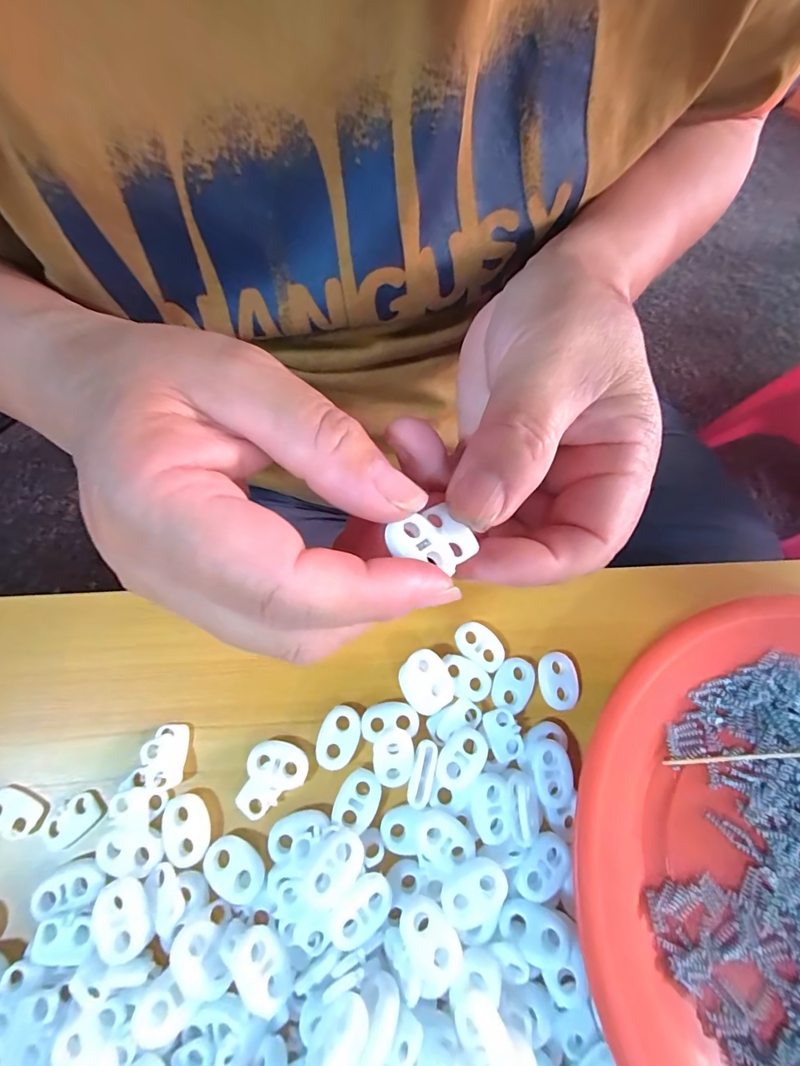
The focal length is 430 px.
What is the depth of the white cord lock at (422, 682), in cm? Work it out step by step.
Opposite edges: (408, 657), (443, 707)
Actual size: about 2.4 cm
Apparent size = sqrt((443 - 408)^2 + (707 - 657)^2) = 61 px
Distance = focal length * actual size / apparent size = 430 * 2.4 / 61 = 16.9 cm
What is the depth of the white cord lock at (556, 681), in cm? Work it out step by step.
Opposite edges: (558, 651), (558, 711)
Actual size: about 2.4 cm
Apparent size = 711 - 651 = 60 px
Distance = focal length * actual size / apparent size = 430 * 2.4 / 60 = 17.2 cm
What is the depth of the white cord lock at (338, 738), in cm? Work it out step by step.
Opposite edges: (350, 706), (328, 770)
Actual size: about 2.6 cm
Apparent size = sqrt((350 - 328)^2 + (770 - 706)^2) = 68 px
Distance = focal length * actual size / apparent size = 430 * 2.6 / 68 = 16.4 cm
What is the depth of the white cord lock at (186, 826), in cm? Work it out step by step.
Opposite edges: (186, 793), (186, 868)
Actual size: about 2.6 cm
Apparent size = 868 - 793 = 75 px
Distance = focal length * actual size / apparent size = 430 * 2.6 / 75 = 14.9 cm
